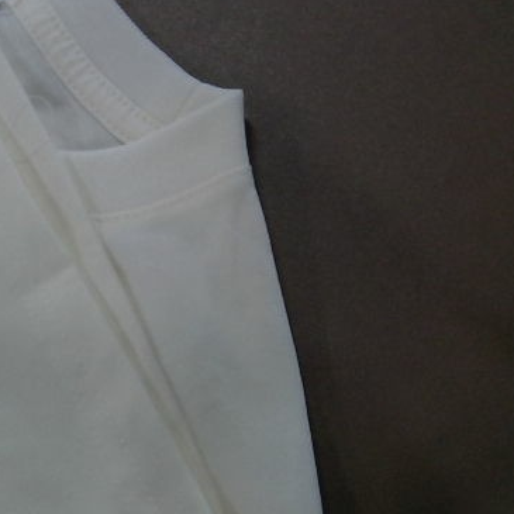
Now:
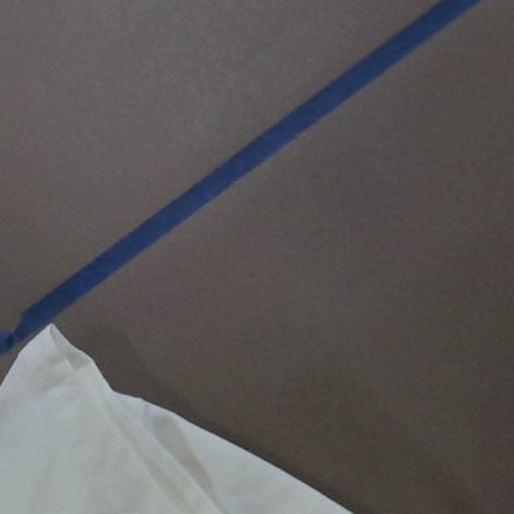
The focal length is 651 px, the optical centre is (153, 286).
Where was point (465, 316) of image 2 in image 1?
out of view
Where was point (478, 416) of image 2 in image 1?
out of view
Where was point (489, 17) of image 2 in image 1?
out of view
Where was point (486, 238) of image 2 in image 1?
out of view
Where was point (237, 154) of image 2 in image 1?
out of view
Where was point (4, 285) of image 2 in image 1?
out of view
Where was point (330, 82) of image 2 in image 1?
out of view
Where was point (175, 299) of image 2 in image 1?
out of view
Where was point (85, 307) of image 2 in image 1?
out of view
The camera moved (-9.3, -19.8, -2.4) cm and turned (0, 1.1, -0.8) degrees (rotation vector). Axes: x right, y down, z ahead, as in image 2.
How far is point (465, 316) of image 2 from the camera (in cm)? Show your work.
Match in image 1: out of view, so can't triangulate
Depth by eye ≈ 24.3 cm
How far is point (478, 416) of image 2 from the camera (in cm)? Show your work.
Match in image 1: out of view, so can't triangulate
Depth by eye ≈ 23.5 cm
